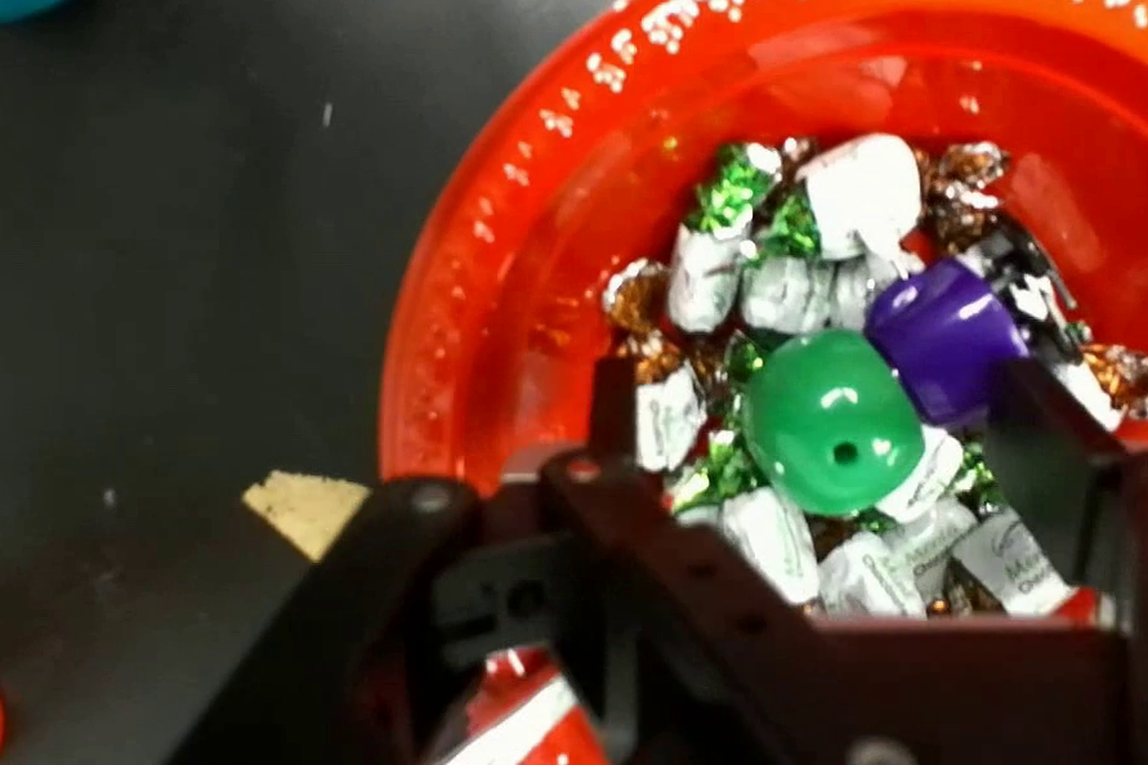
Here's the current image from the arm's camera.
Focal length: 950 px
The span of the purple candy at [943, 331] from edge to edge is 0.02 m.
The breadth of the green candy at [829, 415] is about 0.03 m.
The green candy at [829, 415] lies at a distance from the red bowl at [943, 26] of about 0.07 m.
